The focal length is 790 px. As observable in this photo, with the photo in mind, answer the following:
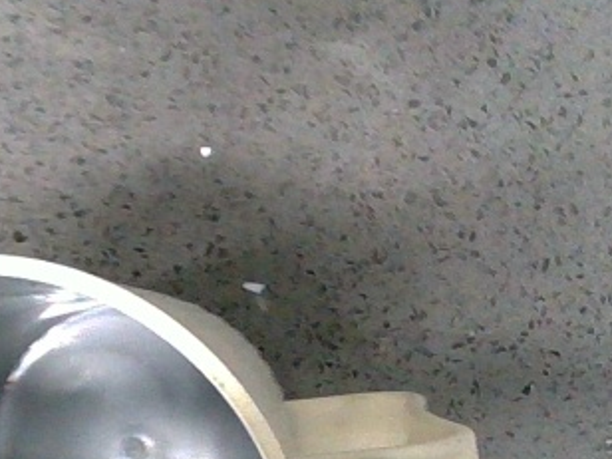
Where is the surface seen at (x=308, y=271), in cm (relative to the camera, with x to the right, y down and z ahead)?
(0.0, 1.1, 19.7)

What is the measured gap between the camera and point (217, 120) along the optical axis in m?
0.199

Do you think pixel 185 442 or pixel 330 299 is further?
pixel 330 299

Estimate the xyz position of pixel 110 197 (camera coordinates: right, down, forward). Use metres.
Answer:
(-0.048, -0.008, 0.194)

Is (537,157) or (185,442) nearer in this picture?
(185,442)

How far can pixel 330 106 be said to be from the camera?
20.3 centimetres

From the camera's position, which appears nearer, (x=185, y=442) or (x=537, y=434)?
(x=185, y=442)

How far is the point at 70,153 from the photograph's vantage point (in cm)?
19.4

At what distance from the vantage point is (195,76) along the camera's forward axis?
200mm

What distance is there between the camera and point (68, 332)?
0.567ft

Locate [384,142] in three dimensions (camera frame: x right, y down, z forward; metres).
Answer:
(0.019, -0.021, 0.203)

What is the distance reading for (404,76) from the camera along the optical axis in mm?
206

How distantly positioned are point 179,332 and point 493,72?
141 millimetres

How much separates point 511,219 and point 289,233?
5.5 cm

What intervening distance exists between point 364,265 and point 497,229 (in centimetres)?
3.4

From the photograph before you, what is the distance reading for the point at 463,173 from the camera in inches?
8.05

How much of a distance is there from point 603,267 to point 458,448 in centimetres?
10.5

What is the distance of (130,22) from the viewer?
0.200 metres

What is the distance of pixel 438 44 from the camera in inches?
8.19

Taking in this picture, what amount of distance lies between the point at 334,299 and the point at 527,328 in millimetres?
48

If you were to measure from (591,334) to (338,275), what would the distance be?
0.064 metres
